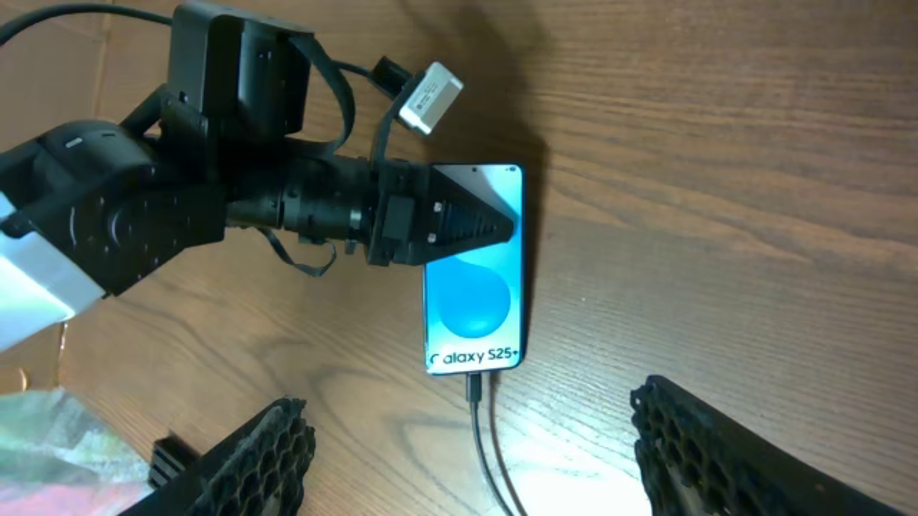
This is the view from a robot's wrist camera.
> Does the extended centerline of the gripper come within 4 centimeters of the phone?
No
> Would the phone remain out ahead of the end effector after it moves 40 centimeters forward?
No
